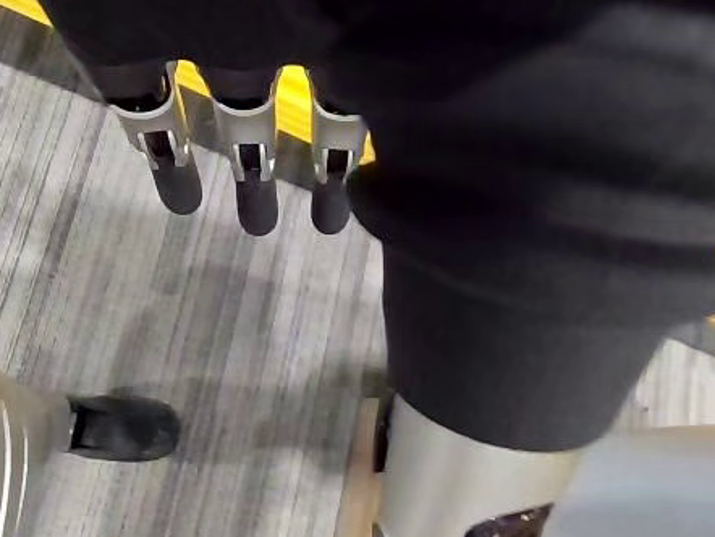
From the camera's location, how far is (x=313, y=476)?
584 mm

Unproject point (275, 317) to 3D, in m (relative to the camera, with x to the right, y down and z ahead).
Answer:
(-0.103, 0.063, 0.607)

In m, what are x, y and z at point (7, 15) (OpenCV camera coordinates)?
(-0.394, -0.283, 0.563)

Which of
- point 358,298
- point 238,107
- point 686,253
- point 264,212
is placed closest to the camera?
point 686,253

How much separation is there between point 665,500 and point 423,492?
291 mm

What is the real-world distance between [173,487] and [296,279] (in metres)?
0.28

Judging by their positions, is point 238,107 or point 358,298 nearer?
point 238,107

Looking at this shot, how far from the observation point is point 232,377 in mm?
572

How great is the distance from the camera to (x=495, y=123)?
0.173 ft

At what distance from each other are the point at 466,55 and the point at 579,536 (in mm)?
410

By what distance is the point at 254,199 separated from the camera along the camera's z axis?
7.50 inches

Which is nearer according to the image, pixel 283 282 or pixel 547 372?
pixel 547 372

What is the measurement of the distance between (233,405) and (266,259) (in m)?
0.18

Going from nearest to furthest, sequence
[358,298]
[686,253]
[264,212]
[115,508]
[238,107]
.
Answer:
[686,253] < [238,107] < [264,212] < [115,508] < [358,298]

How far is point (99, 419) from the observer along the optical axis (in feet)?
1.59

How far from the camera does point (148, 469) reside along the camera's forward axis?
1.708 ft

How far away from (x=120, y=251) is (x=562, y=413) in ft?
1.87

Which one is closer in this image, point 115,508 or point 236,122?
point 236,122

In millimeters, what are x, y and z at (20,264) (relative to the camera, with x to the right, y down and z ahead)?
(-357, -3, 516)

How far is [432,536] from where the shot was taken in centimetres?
10.7

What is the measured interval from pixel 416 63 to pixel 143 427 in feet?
1.77

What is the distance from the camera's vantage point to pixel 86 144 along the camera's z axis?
0.56 metres

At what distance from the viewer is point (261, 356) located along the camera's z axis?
59.1 cm
